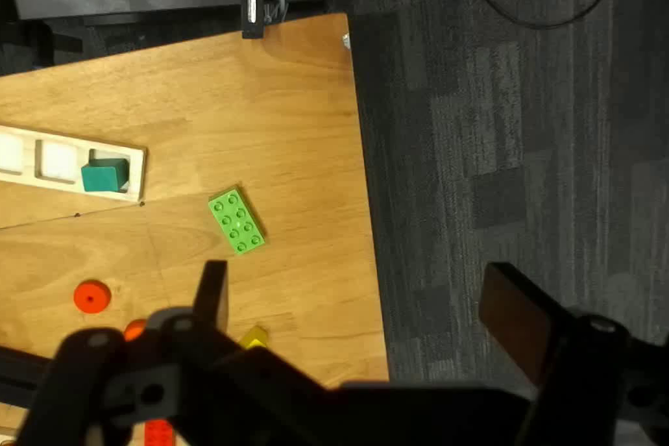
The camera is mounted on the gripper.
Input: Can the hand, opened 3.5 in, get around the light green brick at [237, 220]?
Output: Yep.
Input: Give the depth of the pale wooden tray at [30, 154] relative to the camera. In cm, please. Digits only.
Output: 46
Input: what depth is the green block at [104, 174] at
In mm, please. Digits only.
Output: 439
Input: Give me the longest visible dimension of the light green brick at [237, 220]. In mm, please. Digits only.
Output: 68
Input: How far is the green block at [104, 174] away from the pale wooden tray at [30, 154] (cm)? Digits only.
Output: 9
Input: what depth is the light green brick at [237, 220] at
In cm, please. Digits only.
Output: 47
